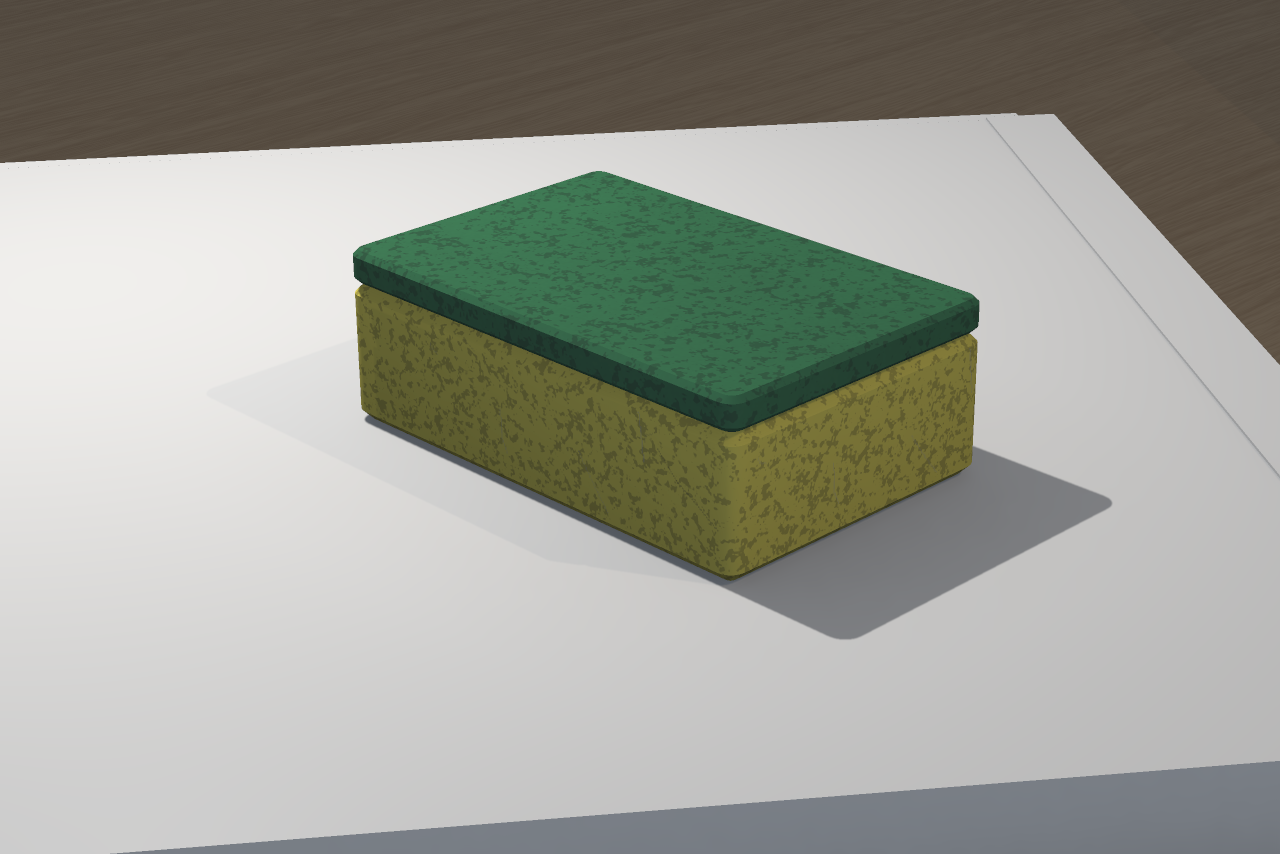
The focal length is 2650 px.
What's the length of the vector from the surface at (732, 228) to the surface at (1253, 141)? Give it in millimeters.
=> About 1578 millimetres apart.
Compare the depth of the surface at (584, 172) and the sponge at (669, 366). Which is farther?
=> The surface at (584, 172) is deeper.
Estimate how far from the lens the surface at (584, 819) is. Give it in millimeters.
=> I'd say 351 millimetres.
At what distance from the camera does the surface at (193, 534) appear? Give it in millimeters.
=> Depth: 427 millimetres.
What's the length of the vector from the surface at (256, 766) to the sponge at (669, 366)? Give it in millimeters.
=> Approximately 91 millimetres.
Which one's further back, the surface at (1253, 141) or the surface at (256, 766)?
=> The surface at (1253, 141), I'd say.
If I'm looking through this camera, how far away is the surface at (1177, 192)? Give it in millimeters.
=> 1867 millimetres.
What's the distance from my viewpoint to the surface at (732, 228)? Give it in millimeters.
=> It's roughly 462 millimetres from the lens.
